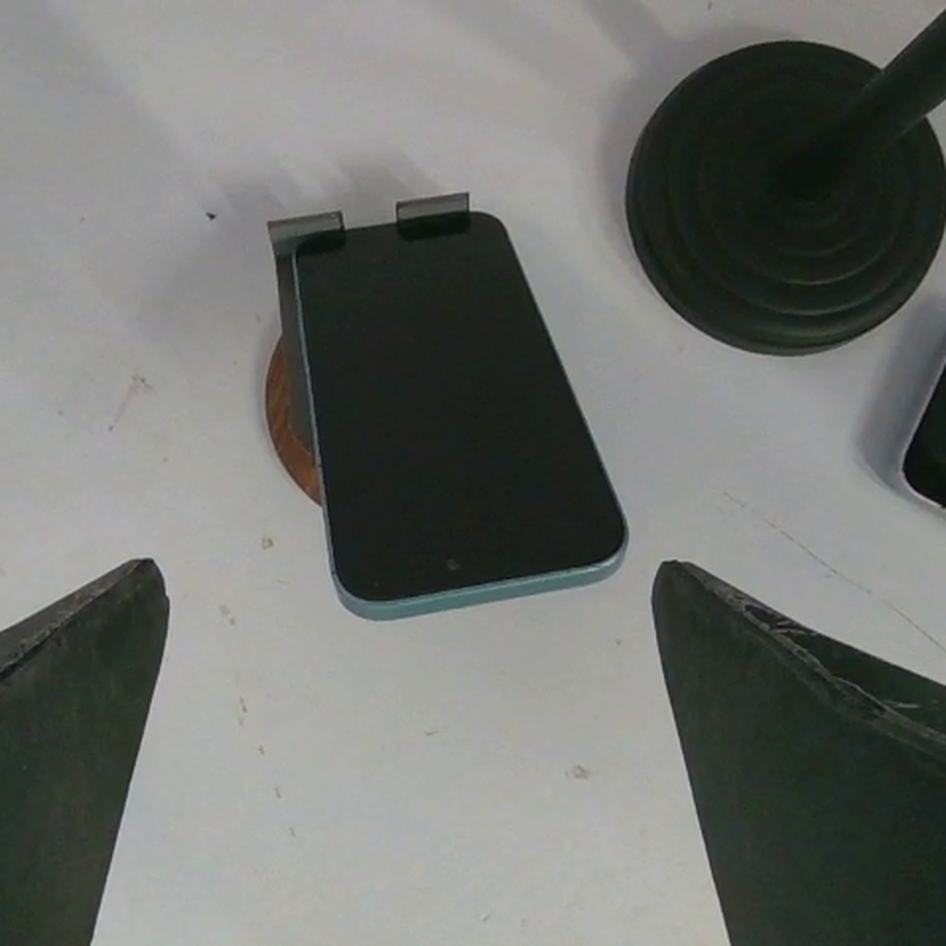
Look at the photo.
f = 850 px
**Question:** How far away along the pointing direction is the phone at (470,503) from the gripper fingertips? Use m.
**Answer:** about 0.046 metres

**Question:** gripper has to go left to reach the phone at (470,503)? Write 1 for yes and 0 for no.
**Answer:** 0

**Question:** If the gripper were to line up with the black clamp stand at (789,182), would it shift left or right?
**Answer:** right

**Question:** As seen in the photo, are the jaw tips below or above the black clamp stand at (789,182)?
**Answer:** below

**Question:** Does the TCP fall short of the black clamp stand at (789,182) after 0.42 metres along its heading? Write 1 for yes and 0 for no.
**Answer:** 0

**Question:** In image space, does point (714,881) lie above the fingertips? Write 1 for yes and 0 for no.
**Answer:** 0

